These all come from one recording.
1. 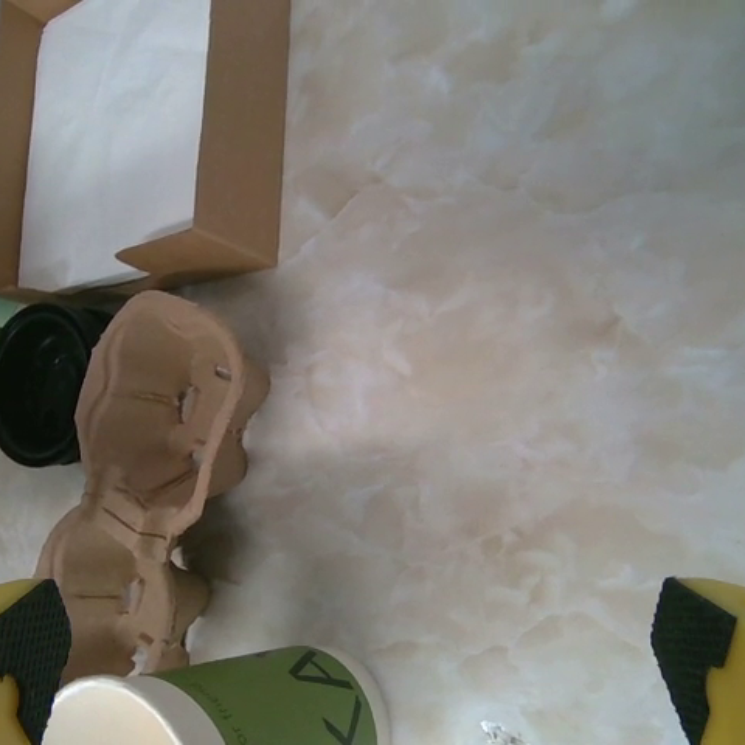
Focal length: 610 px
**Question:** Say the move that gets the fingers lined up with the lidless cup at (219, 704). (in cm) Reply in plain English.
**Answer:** Approximately 4.2cm left and 9.5cm down.

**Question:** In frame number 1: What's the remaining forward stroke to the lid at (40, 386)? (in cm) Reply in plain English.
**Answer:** 24.7cm more.

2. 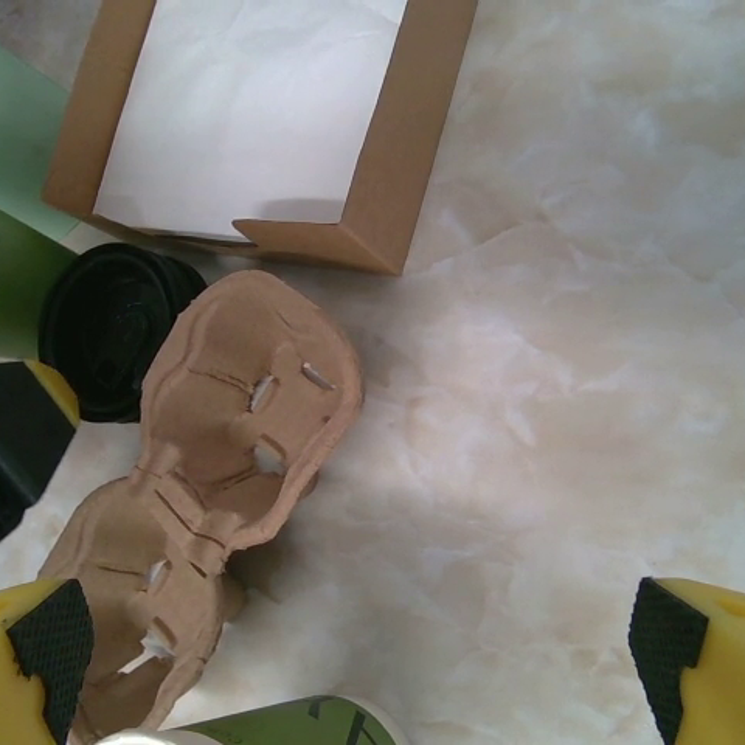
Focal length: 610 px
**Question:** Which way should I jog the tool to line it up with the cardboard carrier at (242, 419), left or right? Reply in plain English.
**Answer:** Confirmed: left.

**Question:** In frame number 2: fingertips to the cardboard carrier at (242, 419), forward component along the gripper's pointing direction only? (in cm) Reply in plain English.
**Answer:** About 20.0cm along the axis.

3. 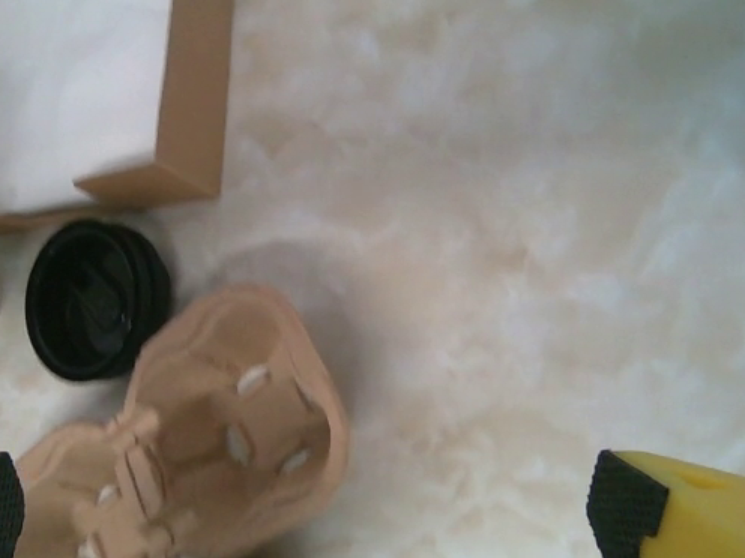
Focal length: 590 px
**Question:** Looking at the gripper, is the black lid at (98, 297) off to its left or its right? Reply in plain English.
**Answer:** The answer is left.

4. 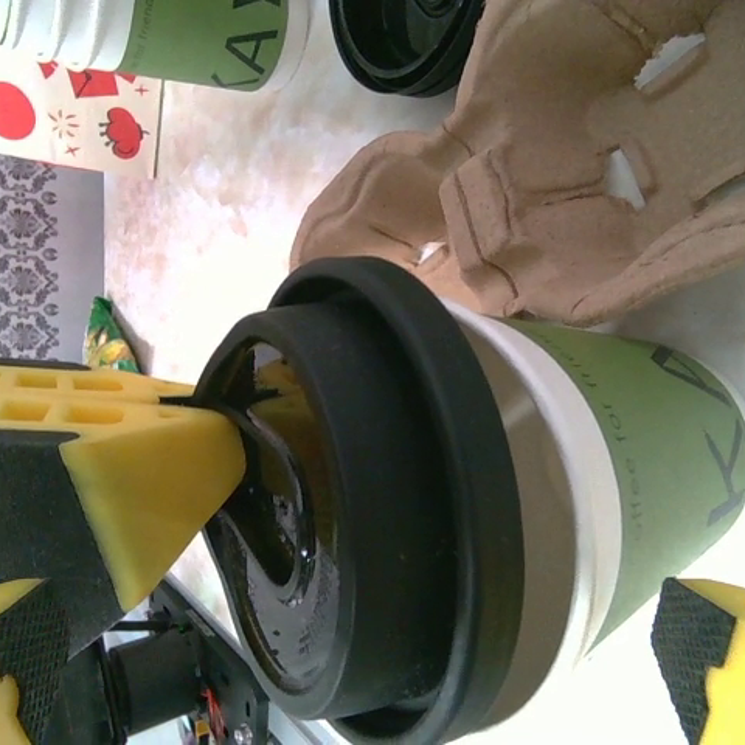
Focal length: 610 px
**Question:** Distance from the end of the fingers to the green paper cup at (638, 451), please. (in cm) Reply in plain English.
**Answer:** Distance is 5.5cm.

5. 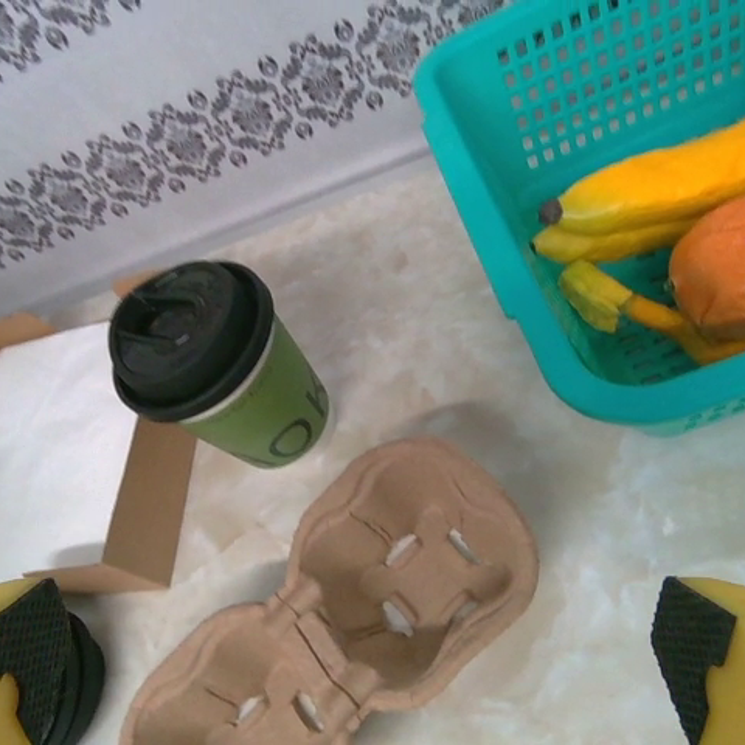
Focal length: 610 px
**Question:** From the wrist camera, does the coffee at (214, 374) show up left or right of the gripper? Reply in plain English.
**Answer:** Left.

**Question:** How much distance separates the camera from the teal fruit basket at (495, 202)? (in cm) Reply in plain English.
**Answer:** I'd estimate 27.6cm.

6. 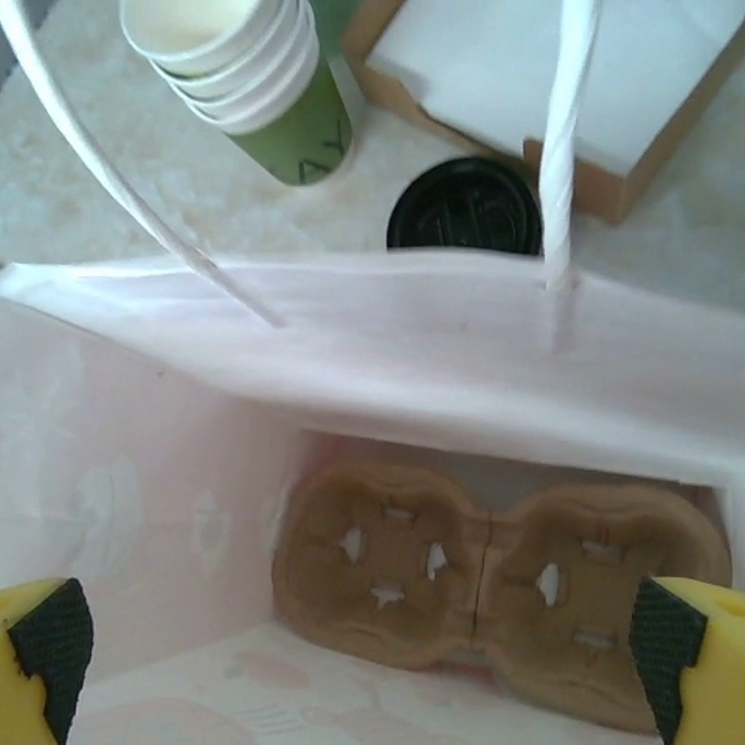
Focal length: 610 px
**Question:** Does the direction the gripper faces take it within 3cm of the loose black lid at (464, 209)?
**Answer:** No.

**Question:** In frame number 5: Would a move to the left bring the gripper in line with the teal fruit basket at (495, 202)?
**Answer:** No.

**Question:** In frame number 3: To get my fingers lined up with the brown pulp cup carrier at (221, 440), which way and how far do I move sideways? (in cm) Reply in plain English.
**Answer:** For the brown pulp cup carrier at (221, 440): 4.2cm left.

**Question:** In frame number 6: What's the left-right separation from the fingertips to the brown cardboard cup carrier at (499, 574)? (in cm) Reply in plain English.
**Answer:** I'd say 6.9cm right.

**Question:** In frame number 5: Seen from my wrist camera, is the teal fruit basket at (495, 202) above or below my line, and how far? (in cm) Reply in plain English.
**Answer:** 2.4cm up in the tool frame.

